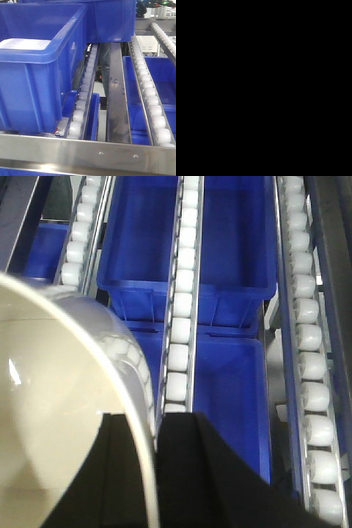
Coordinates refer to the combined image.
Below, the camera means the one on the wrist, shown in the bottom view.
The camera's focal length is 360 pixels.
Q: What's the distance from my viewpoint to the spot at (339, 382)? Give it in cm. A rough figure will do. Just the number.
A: 45
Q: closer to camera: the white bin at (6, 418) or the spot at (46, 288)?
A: spot at (46, 288)
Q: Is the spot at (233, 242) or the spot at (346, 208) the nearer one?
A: spot at (346, 208)
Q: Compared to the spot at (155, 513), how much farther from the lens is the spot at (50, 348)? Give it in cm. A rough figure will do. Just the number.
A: 9
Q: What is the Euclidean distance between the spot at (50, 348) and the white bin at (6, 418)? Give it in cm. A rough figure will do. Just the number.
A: 4
